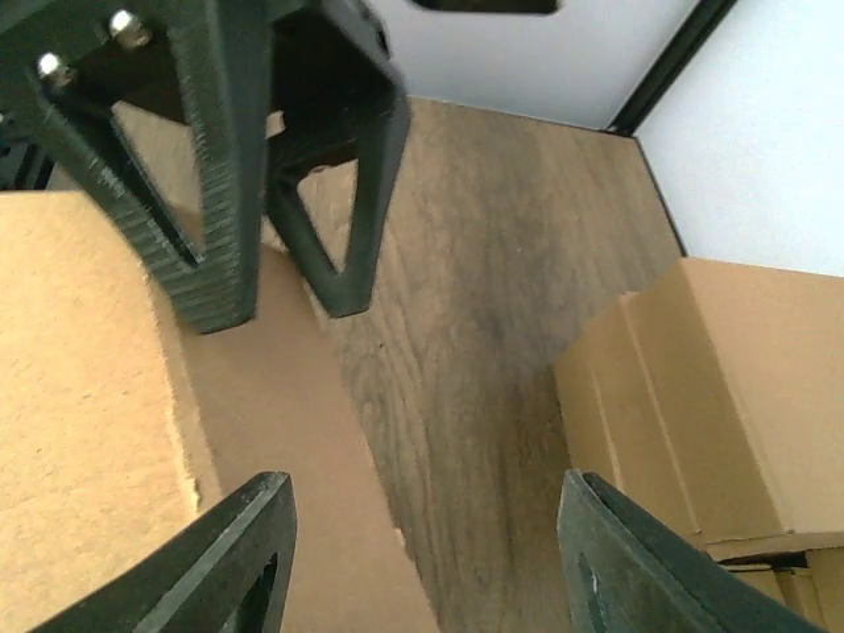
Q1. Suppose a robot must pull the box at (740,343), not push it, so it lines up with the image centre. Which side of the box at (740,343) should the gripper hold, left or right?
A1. Left

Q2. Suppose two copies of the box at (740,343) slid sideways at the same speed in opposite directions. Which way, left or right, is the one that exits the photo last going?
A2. Left

